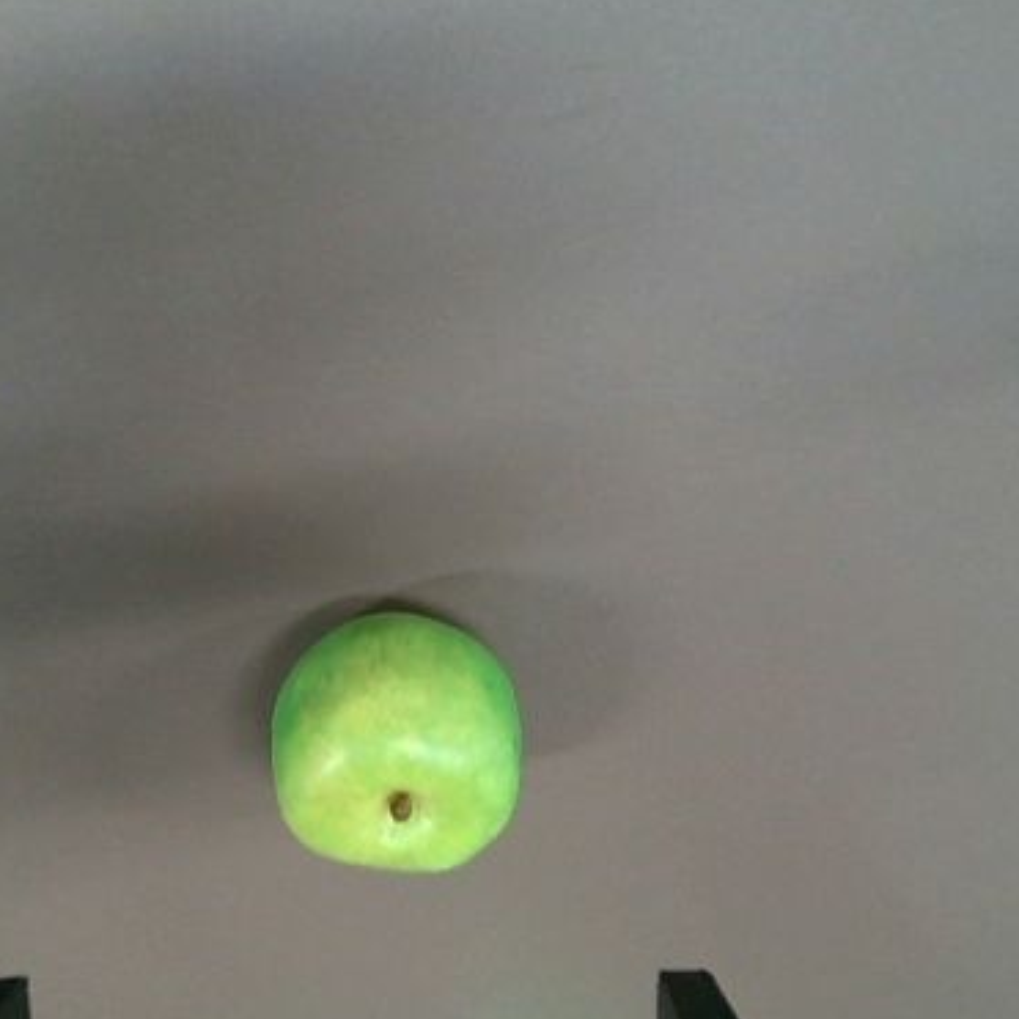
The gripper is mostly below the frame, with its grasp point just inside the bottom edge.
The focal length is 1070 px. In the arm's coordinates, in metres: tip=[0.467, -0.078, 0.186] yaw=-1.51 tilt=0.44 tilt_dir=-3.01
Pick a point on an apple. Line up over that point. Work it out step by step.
Apple: at (396, 740)
Where the gripper would land: (352, 468)
Offset right in the image ≈ 0.011 m
Offset up in the image ≈ -0.061 m
Image right, in the arm's axes = (cos(yaw), sin(yaw)) = (cos(-1.51), sin(-1.51)) = (0.061, -0.998)
Image up, in the arm's axes = (-sin(yaw), cos(yaw)) = (0.998, 0.061)
Move = offset right × image right + offset up × image up = 0.011 × (0.061, -0.998) + (-0.061) × (0.998, 0.061) = (-0.060, -0.015) m
New position = tip + move = (0.467, -0.078) + (-0.060, -0.015) = (0.407, -0.093) m
Distance to move = √((-0.060)² + (-0.015)²) = 0.062 m
Lined up already (within 0.02 m)? 0.062 ≥ 0.02, so no
